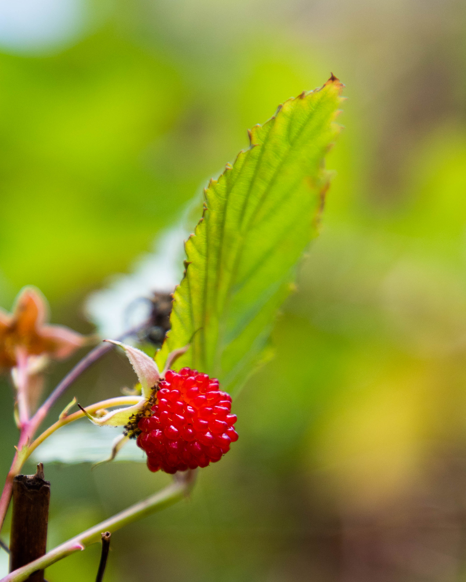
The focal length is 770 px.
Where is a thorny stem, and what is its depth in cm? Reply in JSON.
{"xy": [77, 373], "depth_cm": 11.8}
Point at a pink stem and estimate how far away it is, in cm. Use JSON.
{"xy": [22, 386], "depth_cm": 11.7}
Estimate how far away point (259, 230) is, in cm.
11.7
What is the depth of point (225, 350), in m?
0.126
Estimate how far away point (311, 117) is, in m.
0.109
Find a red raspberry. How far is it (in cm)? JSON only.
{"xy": [187, 424], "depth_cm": 10.1}
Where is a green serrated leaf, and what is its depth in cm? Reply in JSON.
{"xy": [254, 238], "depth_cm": 11.7}
